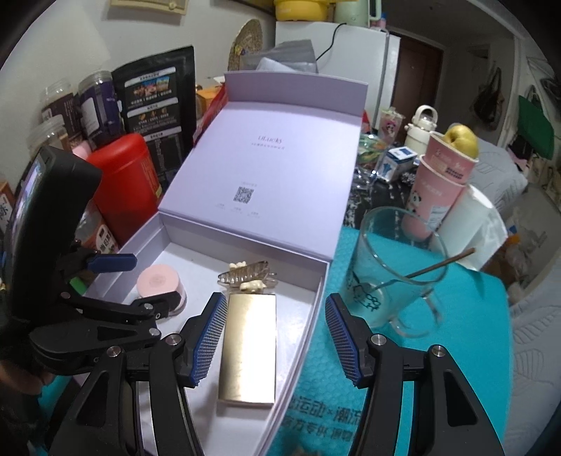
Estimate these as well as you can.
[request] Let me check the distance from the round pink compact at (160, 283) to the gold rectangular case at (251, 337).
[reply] 4.3 inches
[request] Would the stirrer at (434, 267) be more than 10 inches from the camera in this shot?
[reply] No
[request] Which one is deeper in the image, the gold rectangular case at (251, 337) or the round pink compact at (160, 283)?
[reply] The round pink compact
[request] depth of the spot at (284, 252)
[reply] 8.4 inches
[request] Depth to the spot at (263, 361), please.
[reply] 5.8 inches
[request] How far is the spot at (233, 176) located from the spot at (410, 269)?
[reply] 8.7 inches
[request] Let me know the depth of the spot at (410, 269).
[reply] 7.4 inches
